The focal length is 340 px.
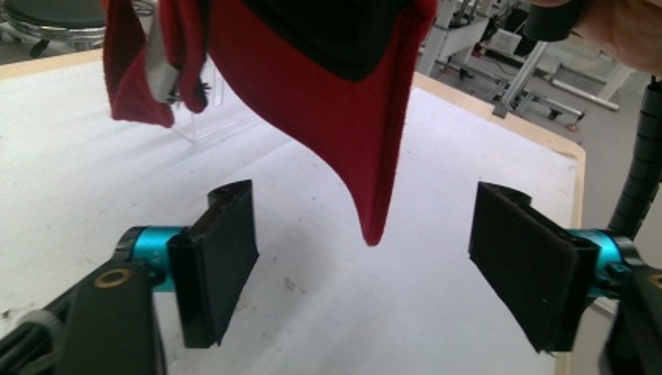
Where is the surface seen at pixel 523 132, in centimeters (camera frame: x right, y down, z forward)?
(28.0, -8.1, 49.1)

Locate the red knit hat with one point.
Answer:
[327,102]

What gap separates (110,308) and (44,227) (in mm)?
213

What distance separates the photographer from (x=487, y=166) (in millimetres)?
376

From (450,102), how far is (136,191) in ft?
1.351

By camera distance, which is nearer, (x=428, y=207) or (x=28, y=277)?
(x=28, y=277)

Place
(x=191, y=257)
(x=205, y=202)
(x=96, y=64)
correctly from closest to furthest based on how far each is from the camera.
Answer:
1. (x=191, y=257)
2. (x=205, y=202)
3. (x=96, y=64)

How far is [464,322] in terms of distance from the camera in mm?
224

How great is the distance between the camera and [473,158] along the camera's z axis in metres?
0.383

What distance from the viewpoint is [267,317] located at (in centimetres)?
19.9

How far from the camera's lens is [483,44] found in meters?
2.885

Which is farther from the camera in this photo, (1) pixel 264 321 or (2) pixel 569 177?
(2) pixel 569 177

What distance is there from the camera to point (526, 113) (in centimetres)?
209.8

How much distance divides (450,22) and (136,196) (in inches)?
78.31

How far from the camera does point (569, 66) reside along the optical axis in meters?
2.947

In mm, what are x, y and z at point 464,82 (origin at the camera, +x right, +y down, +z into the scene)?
(937, -742, 2375)

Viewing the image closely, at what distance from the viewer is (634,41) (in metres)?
0.162
